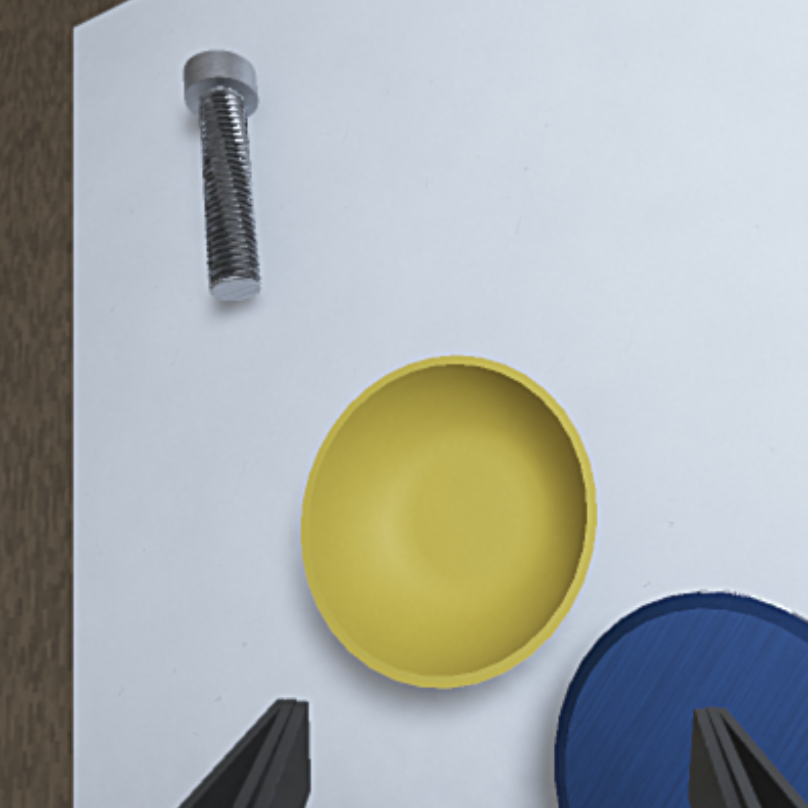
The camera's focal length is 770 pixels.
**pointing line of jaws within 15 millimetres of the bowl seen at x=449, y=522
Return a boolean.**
false

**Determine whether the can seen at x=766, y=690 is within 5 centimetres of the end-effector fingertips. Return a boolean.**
false

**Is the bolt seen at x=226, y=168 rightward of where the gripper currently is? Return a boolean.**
false

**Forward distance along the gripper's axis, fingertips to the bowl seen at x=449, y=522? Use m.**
0.13

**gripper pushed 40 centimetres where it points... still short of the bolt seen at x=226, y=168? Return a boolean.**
false

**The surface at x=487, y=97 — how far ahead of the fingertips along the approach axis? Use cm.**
21

